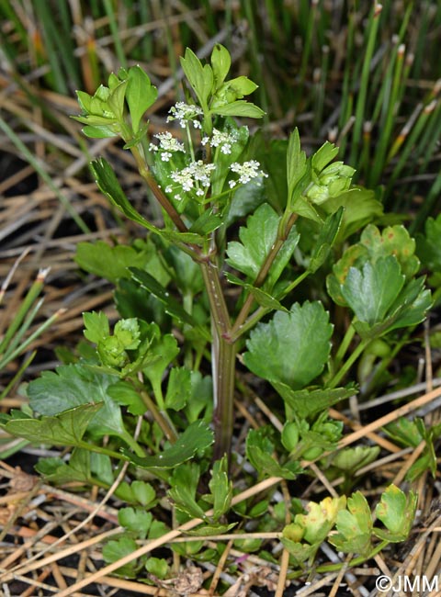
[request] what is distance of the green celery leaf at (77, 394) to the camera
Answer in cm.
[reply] 48.4
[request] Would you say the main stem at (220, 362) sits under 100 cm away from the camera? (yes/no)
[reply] yes
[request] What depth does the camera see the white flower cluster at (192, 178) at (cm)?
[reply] 44.3
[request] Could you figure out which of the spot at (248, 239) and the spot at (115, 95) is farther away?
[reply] spot at (248, 239)
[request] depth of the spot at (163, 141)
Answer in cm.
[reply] 42.7
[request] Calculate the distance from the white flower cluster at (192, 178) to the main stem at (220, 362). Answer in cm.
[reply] 8.0
